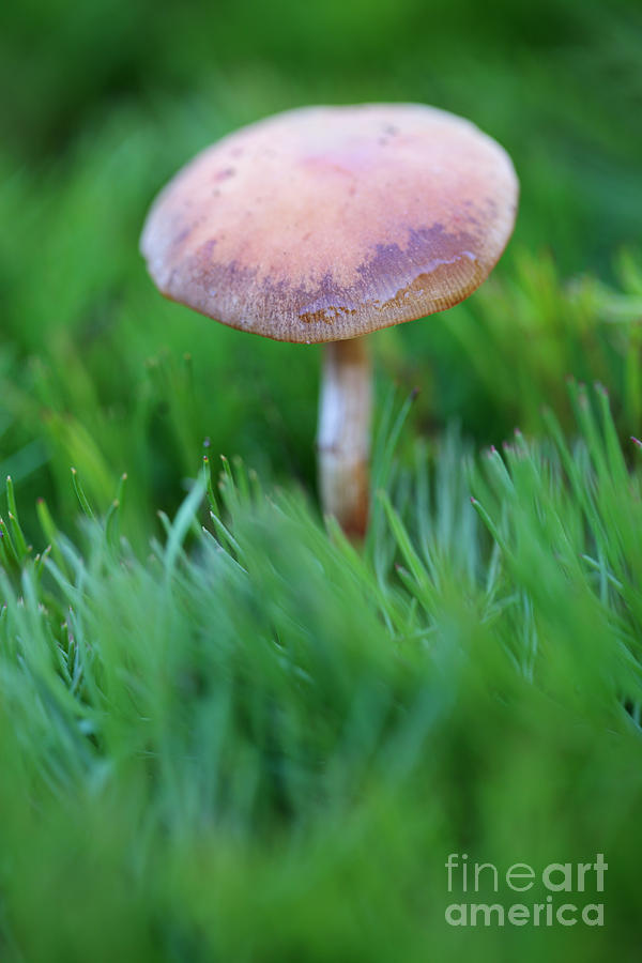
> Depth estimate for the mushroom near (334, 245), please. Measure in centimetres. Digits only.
8.4
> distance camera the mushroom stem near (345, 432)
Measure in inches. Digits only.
4.2
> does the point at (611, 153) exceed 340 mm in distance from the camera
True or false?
false
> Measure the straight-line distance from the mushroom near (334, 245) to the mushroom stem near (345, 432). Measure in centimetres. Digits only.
2.7
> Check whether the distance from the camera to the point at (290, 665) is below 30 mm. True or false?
false
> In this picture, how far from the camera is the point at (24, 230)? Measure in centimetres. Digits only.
14.5
